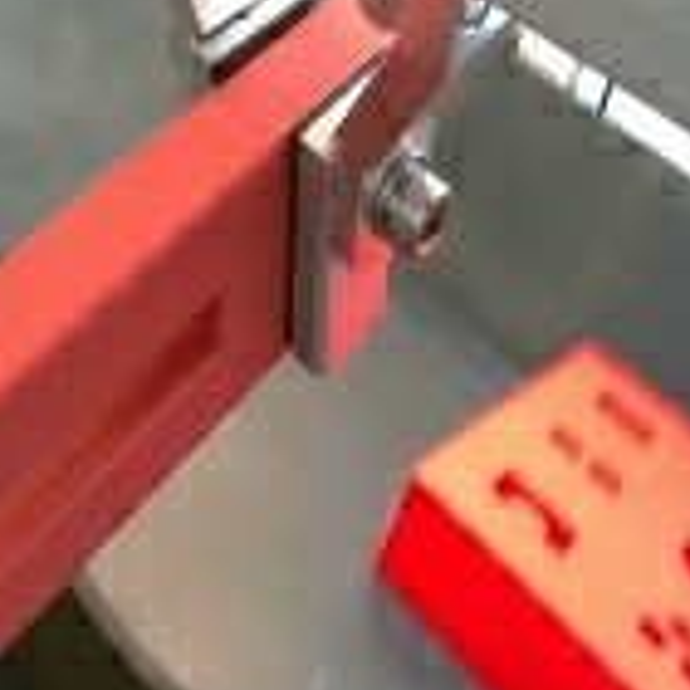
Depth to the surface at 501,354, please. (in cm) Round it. 60 centimeters
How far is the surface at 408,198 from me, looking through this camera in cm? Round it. 11 centimeters
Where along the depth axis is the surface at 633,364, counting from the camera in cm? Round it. 56 centimeters
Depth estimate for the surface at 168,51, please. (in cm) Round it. 56 centimeters
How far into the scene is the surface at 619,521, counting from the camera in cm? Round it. 40 centimeters
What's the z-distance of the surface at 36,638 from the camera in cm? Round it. 25 centimeters
